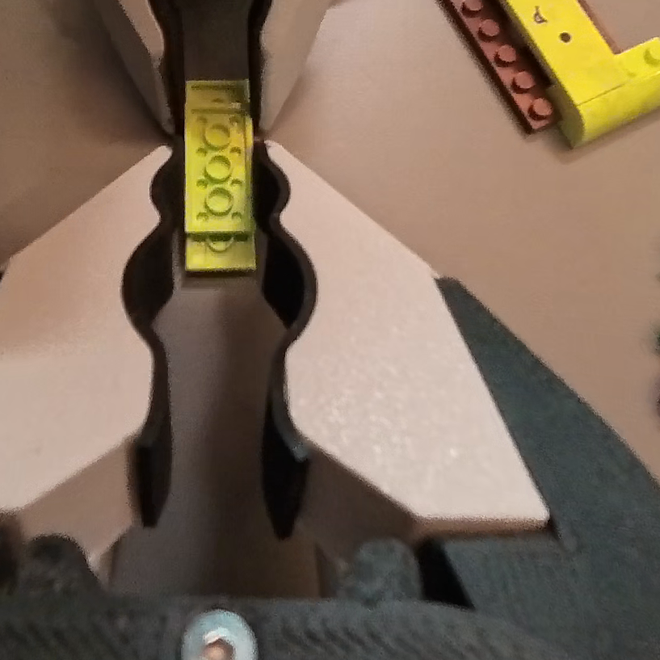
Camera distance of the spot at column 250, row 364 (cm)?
~14.9 cm
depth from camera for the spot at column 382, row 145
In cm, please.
~16.0 cm
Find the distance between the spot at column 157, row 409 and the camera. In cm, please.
~7.5 cm
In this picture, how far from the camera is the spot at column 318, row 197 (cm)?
~11.0 cm
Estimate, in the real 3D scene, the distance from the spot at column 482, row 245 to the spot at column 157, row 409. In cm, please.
~10.7 cm
